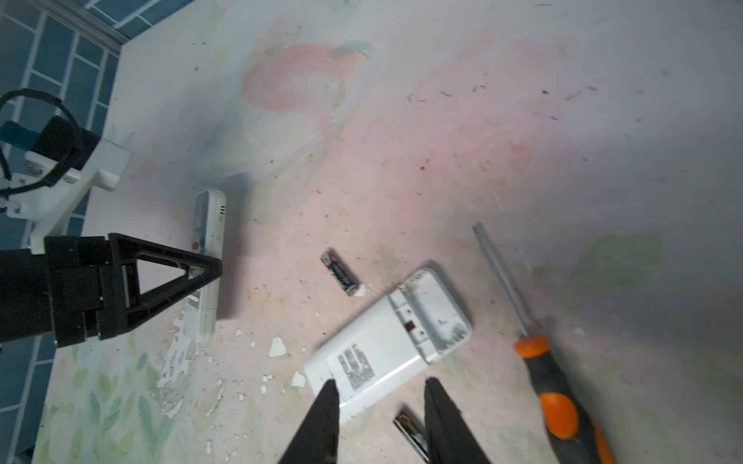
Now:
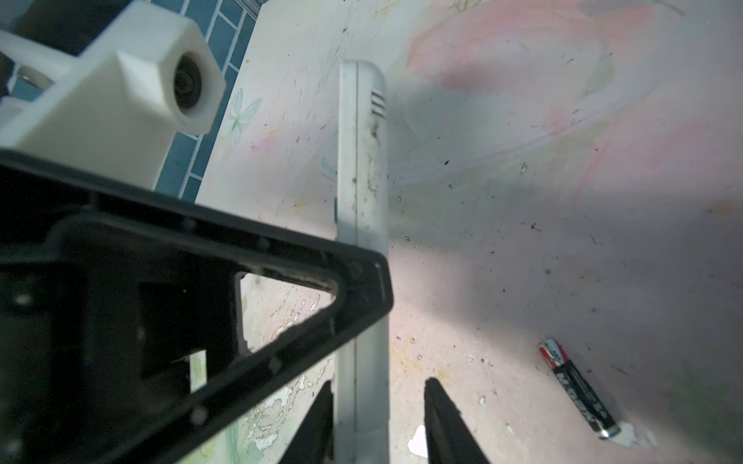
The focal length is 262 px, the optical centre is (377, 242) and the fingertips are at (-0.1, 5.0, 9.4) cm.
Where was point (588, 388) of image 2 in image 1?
[342, 271]
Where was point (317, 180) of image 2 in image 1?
[189, 193]
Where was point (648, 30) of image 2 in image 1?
[358, 67]
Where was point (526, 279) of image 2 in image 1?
[317, 224]
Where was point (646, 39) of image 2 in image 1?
[357, 73]
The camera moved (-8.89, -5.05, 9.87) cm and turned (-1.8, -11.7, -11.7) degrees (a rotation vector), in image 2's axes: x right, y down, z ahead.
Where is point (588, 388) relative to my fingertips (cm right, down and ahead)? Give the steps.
In image 1: (342, 271)
Lens distortion: small
Without the rotation = (342, 271) rotated by (1.8, 11.7, 11.7) degrees = (391, 260)
Shift in x = 391 - 588 = -197 px
Pixels from centre = 391 - 377 = 14 px
Depth = (focal length * move right - pixels from centre * move ahead) / shift = (262 * (-8.89) - 14 * 9.87) / (-197) = (-2329.18 - 138.18) / (-197) = -2467.36 / (-197) = 12.5 cm
Right of the camera ~ 10.1 cm
Down from the camera ~ 6.5 cm
From the fingertips = (right, down, depth) - fingertips = (10.1, 6.5, 12.5) - (-0.1, 5.0, 9.4) = (10.2, 1.5, 3.1) cm
Is that point where the fingertips would close? no
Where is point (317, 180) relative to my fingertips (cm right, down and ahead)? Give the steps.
In image 1: (189, 193)
Lens distortion: small
Without the rotation = (189, 193) rotated by (1.8, 11.7, 11.7) degrees = (272, 162)
Shift in x = 272 - 317 = -45 px
Pixels from centre = 272 - 377 = -105 px
Depth = (focal length * move right - pixels from centre * move ahead) / shift = (262 * (-8.89) - (-105) * 9.87) / (-45) = (-2329.18 - (-1036.35)) / (-45) = -1292.83 / (-45) = 28.7 cm
Right of the camera ~ -6.7 cm
Down from the camera ~ -6.4 cm
From the fingertips = (right, down, depth) - fingertips = (-6.7, -6.4, 28.7) - (-0.1, 5.0, 9.4) = (-6.6, -11.4, 19.3) cm
Is that point where the fingertips would close? no
